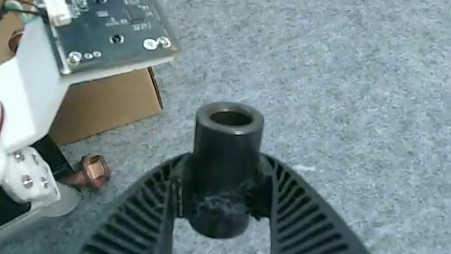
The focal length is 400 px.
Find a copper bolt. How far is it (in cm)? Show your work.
Position in the image: (94, 174)
Edge pixels: (81, 168), (100, 187)
Span in the image = sqrt((100 - 81)^2 + (187 - 168)^2) = 27 px
Physical span: about 1.5 cm
Distance = focal length * physical span / span in the image = 400 * 1.5 / 27 = 22.2 cm
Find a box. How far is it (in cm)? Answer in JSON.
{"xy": [102, 104], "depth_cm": 23.6}
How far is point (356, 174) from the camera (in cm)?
23.3
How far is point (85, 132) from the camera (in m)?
0.249
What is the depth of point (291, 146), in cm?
24.6
